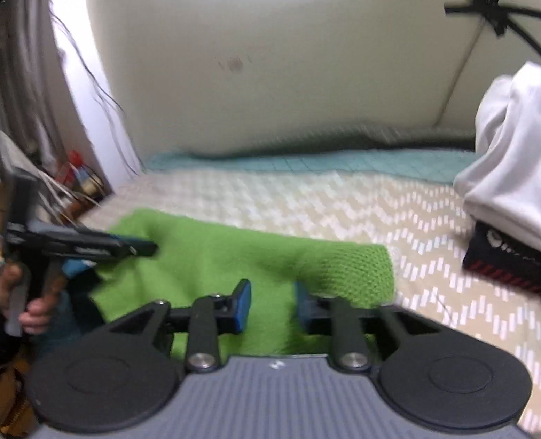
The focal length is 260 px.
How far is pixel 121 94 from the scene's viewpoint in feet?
2.416

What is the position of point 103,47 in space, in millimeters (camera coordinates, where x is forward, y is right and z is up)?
(649, -619, 637)

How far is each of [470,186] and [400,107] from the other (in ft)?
0.889

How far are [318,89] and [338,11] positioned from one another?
16.3cm

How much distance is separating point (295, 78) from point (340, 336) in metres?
0.490

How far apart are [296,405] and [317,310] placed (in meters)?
0.056

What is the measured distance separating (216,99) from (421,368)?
0.644 meters

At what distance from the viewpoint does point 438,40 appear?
0.302 metres

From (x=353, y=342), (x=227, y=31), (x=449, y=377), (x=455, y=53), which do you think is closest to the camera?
(x=449, y=377)

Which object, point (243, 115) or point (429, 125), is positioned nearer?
point (429, 125)

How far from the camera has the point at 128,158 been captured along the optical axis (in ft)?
2.839

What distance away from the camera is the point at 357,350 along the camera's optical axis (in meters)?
0.060

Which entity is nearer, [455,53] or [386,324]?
[386,324]

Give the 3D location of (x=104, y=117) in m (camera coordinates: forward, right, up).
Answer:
(0.774, -0.624, 0.387)

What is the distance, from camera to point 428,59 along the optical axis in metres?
0.328

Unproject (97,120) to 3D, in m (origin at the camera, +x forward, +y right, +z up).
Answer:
(0.758, -0.643, 0.369)

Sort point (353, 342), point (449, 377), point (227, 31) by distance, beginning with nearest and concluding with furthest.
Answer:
point (449, 377) < point (353, 342) < point (227, 31)

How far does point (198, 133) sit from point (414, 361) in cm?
70.8

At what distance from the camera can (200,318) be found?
81mm

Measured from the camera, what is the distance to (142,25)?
21.19 inches

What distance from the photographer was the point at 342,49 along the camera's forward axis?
0.373 m

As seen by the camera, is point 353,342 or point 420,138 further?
point 420,138

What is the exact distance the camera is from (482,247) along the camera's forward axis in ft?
0.525
